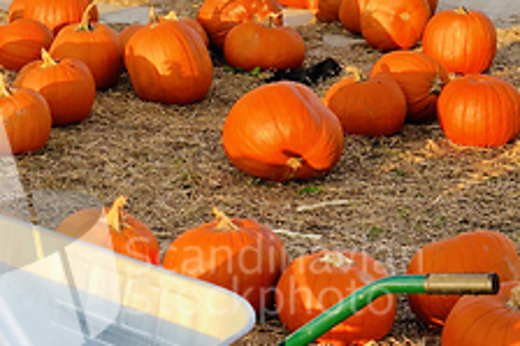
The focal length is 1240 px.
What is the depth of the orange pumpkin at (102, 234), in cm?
372.7
